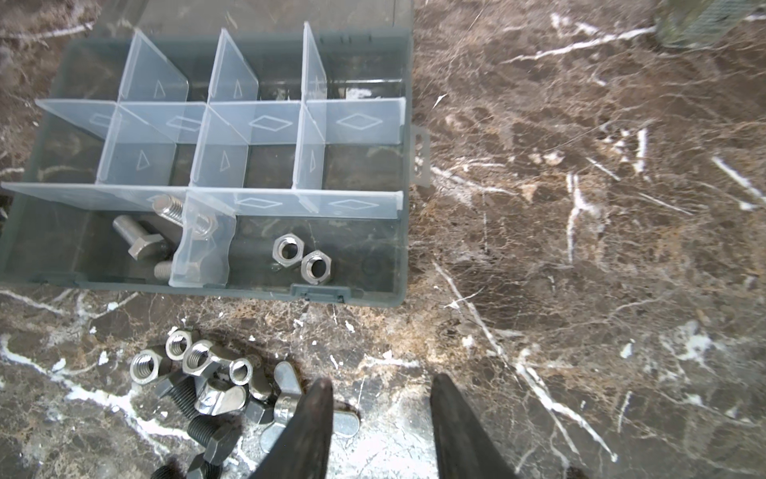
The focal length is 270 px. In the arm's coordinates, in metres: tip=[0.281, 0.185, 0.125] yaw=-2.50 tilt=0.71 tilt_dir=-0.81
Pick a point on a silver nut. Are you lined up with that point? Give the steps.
Silver nut: pixel (317, 263)
Going straight down, the gripper lands at: (396, 345)
Offset right in the picture ≈ -0.063 m
Offset up in the picture ≈ 0.059 m
Picture right, in the arm's axes = (cos(yaw), sin(yaw)) = (cos(-2.50), sin(-2.50)) = (-0.801, -0.598)
Picture up, in the arm's axes = (-sin(yaw), cos(yaw)) = (0.598, -0.801)
Move = offset right × picture right + offset up × picture up = -0.063 × (-0.801, -0.598) + 0.059 × (0.598, -0.801) = (0.086, -0.010) m
New position = tip + move = (0.281, 0.185) + (0.086, -0.010) = (0.367, 0.175) m
Distance to move = √(0.086² + (-0.010)²) = 0.087 m
Lined up (within 0.02 m)? 0.087 ≥ 0.02, so no
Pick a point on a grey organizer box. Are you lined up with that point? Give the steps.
Grey organizer box: pixel (153, 123)
Going straight down, the gripper lands at: (396, 345)
Offset right in the picture ≈ -0.199 m
Offset up in the picture ≈ 0.168 m
Picture right, in the arm's axes = (cos(yaw), sin(yaw)) = (cos(-2.50), sin(-2.50)) = (-0.801, -0.598)
Picture up, in the arm's axes = (-sin(yaw), cos(yaw)) = (0.598, -0.801)
Move = offset right × picture right + offset up × picture up = -0.199 × (-0.801, -0.598) + 0.168 × (0.598, -0.801) = (0.260, -0.016) m
New position = tip + move = (0.281, 0.185) + (0.260, -0.016) = (0.541, 0.169) m
Distance to move = √(0.260² + (-0.016)²) = 0.260 m
Lined up (within 0.02 m)? 0.260 ≥ 0.02, so no
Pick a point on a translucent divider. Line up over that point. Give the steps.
Translucent divider: pixel (153, 78)
Going straight down, the gripper lands at: (396, 345)
Offset right in the picture ≈ -0.203 m
Offset up in the picture ≈ 0.206 m
Picture right, in the arm's axes = (cos(yaw), sin(yaw)) = (cos(-2.50), sin(-2.50)) = (-0.801, -0.598)
Picture up, in the arm's axes = (-sin(yaw), cos(yaw)) = (0.598, -0.801)
Move = offset right × picture right + offset up × picture up = -0.203 × (-0.801, -0.598) + 0.206 × (0.598, -0.801) = (0.286, -0.044) m
New position = tip + move = (0.281, 0.185) + (0.286, -0.044) = (0.567, 0.141) m
Distance to move = √(0.286² + (-0.044)²) = 0.289 m
Lined up already (within 0.02 m)? 0.289 ≥ 0.02, so no
